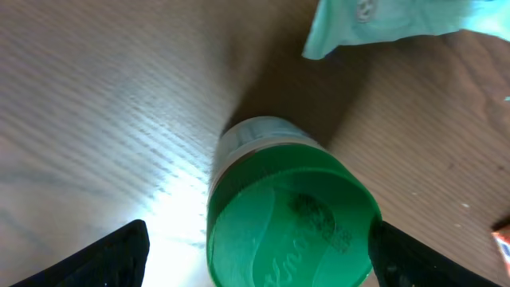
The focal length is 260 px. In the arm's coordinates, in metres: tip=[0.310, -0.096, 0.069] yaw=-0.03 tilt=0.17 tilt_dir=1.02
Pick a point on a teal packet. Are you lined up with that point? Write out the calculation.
Teal packet: at (353, 22)
Going straight down, the gripper lands at: (244, 158)
Gap right in the picture ~ 0.051 m
Gap up in the picture ~ 0.081 m
Picture right, in the arm's axes = (cos(yaw), sin(yaw)) = (cos(-0.03), sin(-0.03)) = (1.000, -0.030)
Picture up, in the arm's axes = (-sin(yaw), cos(yaw)) = (0.030, 1.000)
Move = gap right * picture right + gap up * picture up = 0.051 * (1.000, -0.030) + 0.081 * (0.030, 1.000) = (0.053, 0.079) m
New position = tip + move = (0.310, -0.096) + (0.053, 0.079) = (0.363, -0.017) m
Length of the move = sqrt(0.053**2 + 0.079**2) = 0.095 m
Lined up (within 0.02 m)? 0.095 >= 0.02, so no
